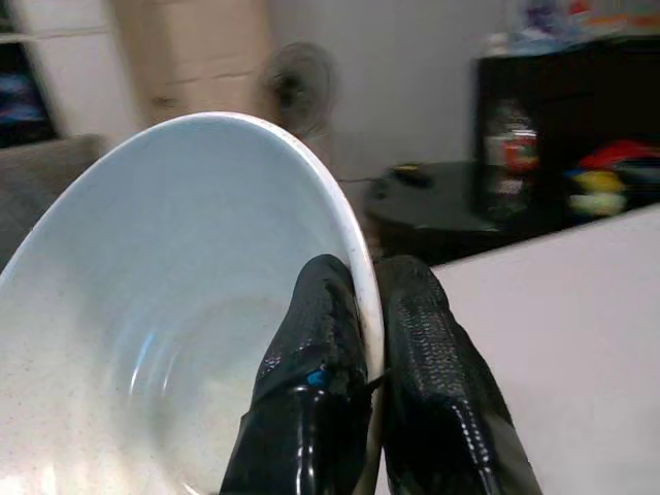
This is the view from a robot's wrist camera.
> Of pixel <123, 414> and pixel <211, 168>, is the latter farther from the camera? Answer yes or no.
no
> Pixel <235, 322>: more than 4 inches from the lens or not? Answer yes or no.
yes
> What depth would a depth sensor at the camera report for pixel <147, 187> (inches)? Reply in plain English.
The distance from the camera to pixel <147, 187> is 6 inches.
